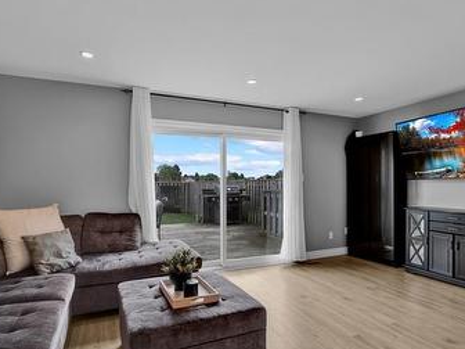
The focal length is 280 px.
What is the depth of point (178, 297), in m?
1.812
